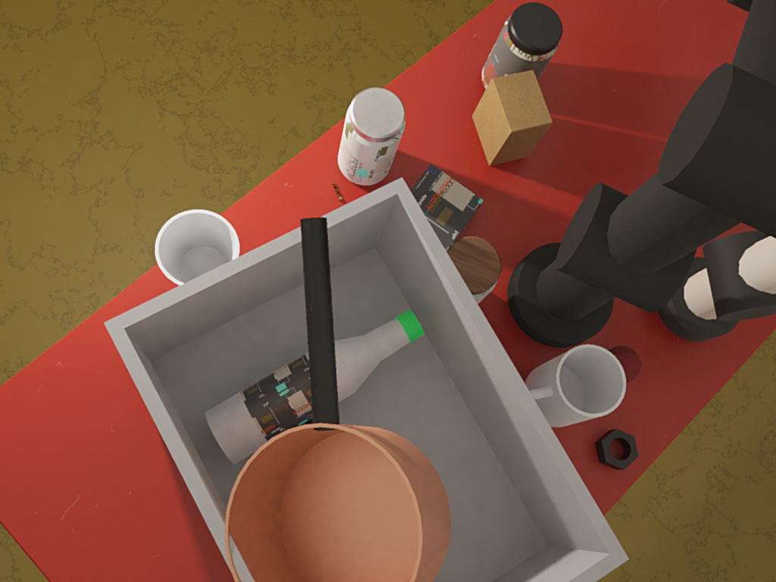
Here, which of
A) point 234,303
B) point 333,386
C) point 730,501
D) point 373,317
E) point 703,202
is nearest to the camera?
point 703,202

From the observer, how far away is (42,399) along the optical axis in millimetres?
843

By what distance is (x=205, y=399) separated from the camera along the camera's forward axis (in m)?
0.863

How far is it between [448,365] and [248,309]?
0.738ft

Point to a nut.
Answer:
[626, 445]

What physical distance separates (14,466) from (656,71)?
883 millimetres

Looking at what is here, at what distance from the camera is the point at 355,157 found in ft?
2.901

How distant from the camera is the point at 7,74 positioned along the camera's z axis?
68.64 inches

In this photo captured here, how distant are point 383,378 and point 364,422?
0.052 meters

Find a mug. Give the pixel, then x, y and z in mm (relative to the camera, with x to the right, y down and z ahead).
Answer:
(580,384), at (217, 106, 924)

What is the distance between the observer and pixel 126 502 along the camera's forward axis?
829mm

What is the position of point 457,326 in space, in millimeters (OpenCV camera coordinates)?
(68, 34, 799)

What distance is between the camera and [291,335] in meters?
0.893

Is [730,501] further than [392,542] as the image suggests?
Yes

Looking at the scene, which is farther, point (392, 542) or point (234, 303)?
point (234, 303)

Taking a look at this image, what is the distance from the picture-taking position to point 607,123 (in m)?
1.020

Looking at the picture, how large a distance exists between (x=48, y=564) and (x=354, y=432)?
0.377 m

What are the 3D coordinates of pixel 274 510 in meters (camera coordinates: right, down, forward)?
(-0.103, 0.200, 0.747)

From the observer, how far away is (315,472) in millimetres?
753
